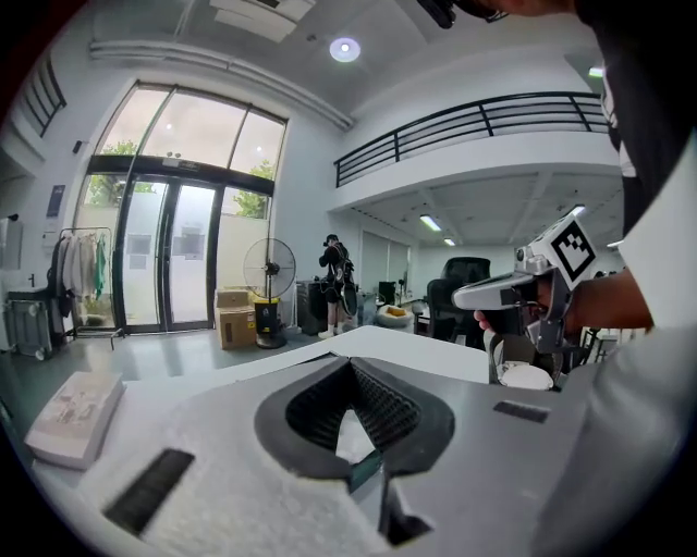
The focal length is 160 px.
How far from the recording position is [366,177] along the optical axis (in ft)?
9.35

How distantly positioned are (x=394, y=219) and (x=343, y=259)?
3102mm

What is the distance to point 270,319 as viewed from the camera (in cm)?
246.9

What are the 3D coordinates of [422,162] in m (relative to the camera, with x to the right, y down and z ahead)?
(1.089, -1.719, 2.057)

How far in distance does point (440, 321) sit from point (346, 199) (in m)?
3.01

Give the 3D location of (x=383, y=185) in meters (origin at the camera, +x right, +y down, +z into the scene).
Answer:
(0.592, -1.573, 2.577)

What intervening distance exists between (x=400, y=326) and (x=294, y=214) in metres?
3.53

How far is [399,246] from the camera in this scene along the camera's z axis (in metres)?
6.29

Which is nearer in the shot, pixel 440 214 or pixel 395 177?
pixel 395 177

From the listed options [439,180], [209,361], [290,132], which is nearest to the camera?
[209,361]

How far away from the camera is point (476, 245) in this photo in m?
5.23

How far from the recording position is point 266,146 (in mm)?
2698

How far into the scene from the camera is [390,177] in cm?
247.7

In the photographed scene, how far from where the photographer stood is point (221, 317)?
1762 mm

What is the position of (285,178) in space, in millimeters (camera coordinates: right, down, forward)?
(-1261, -1958, 2876)

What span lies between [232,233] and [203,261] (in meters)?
0.70

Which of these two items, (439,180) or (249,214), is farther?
(249,214)

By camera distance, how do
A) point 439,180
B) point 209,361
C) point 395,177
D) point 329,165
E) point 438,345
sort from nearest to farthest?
point 438,345, point 209,361, point 439,180, point 395,177, point 329,165

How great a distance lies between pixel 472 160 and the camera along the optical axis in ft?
5.09

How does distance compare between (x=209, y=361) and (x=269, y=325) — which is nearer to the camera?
(x=209, y=361)

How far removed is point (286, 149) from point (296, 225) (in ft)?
5.50

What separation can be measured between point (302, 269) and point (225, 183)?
2174mm

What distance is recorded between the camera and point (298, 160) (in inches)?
118.49
